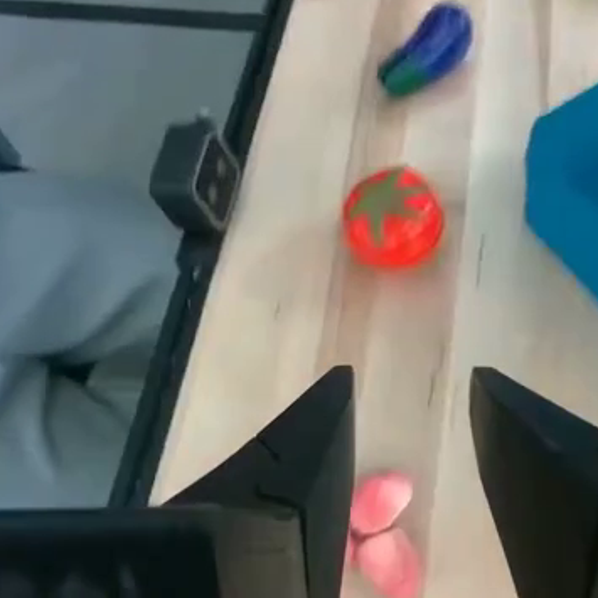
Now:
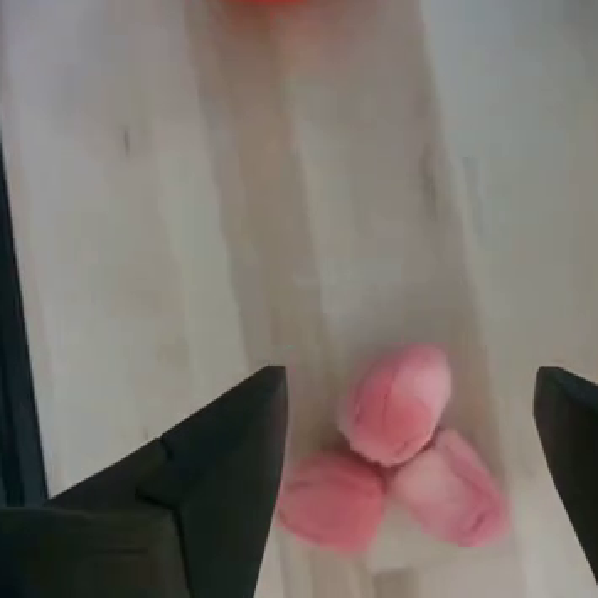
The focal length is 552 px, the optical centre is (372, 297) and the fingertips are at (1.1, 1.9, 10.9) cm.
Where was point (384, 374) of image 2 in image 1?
[376, 485]
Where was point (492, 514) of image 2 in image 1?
[411, 582]
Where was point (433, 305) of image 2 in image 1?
[414, 455]
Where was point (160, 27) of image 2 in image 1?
[317, 259]
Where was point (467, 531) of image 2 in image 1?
[394, 587]
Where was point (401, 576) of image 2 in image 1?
out of view
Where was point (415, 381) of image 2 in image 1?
[391, 491]
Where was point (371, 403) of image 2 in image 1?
[364, 495]
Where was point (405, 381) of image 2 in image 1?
[386, 489]
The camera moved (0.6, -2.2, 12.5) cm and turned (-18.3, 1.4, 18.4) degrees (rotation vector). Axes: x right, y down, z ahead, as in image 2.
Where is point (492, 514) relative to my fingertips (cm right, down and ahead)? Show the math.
In image 1: (411, 582)
Lens distortion: small
Without the rotation = (411, 582) rotated by (18.3, -1.4, -18.4) degrees = (447, 365)
Shift in y = 365 - 514 = -149 px
Pixels from centre = 365 - 297 = 68 px
Depth = (focal length * move down - pixels from centre * move ahead) / shift = (552 * (-2.2) - 68 * 12.5) / (-149) = (-1214.4 - 850) / (-149) = -2064.4 / (-149) = 13.9 cm
Right of the camera = (x - centre x) * depth / focal length = (492 - 372) * 13.9 / 552 = 3.0 cm
Down from the camera = (y - centre y) * depth / focal length = (514 - 297) * 13.9 / 552 = 5.5 cm
Offset = (right, down, depth) - fingertips = (3.0, 5.5, 13.9) - (1.1, 1.9, 10.9) = (1.9, 3.6, 3.0) cm
Between the fingers? no
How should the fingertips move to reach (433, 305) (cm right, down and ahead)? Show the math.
In image 1: (414, 455)
Lens distortion: small
Without the rotation = (414, 455) rotated by (18.3, -1.4, -18.4) degrees = (418, 259)
Shift in y = 259 - 305 = -46 px
Pixels from centre = 259 - 297 = -38 px
Depth = (focal length * move down - pixels from centre * move ahead) / shift = (552 * (-2.2) - (-38) * 12.5) / (-46) = (-1214.4 - (-475)) / (-46) = -739.4 / (-46) = 16.1 cm
Right of the camera = (x - centre x) * depth / focal length = (433 - 372) * 16.1 / 552 = 1.8 cm
Down from the camera = (y - centre y) * depth / focal length = (305 - 297) * 16.1 / 552 = 0.2 cm
Offset = (right, down, depth) - fingertips = (1.8, 0.2, 16.1) - (1.1, 1.9, 10.9) = (0.7, -1.7, 5.2) cm
Between the fingers? no
